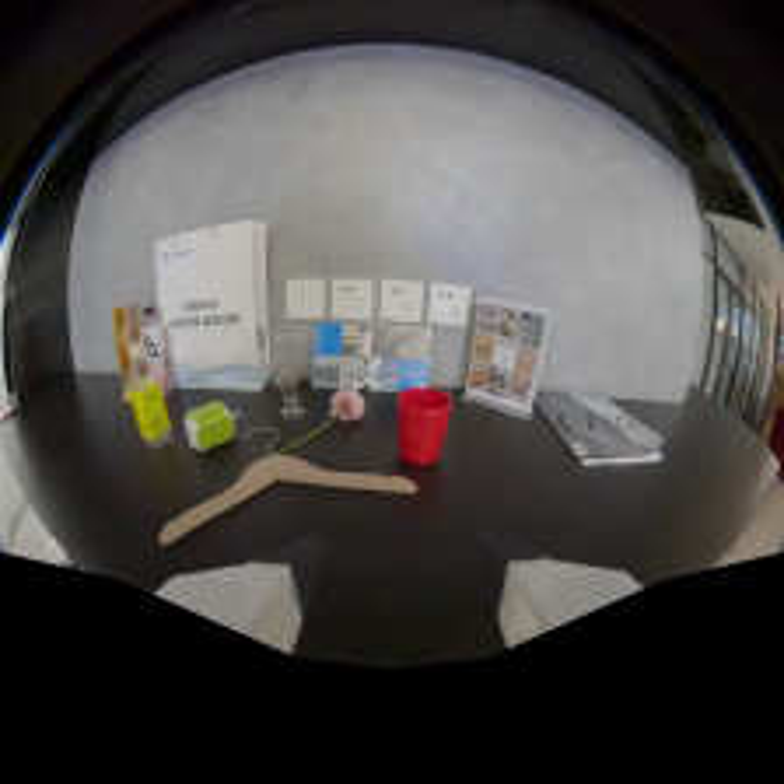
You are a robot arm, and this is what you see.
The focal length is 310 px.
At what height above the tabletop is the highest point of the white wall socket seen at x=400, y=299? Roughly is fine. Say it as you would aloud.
Two hundred twenty-four millimetres
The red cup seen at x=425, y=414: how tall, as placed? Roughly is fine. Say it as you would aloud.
Eighty-eight millimetres
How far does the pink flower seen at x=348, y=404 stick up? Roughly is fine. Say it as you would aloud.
Thirty-nine millimetres
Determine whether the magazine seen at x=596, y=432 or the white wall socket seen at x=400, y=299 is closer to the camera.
The magazine
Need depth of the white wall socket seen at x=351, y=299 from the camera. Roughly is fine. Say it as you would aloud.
Six hundred ten millimetres
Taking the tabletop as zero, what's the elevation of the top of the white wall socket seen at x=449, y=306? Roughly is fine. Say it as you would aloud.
Two hundred eighteen millimetres
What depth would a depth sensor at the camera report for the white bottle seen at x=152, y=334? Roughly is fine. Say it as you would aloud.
Four hundred eighty millimetres
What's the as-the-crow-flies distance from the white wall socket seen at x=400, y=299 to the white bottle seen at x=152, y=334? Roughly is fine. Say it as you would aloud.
Five hundred thirty-eight millimetres
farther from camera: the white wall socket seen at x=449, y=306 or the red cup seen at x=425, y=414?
The white wall socket
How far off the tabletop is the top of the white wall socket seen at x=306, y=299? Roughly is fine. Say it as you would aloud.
Two hundred twenty millimetres
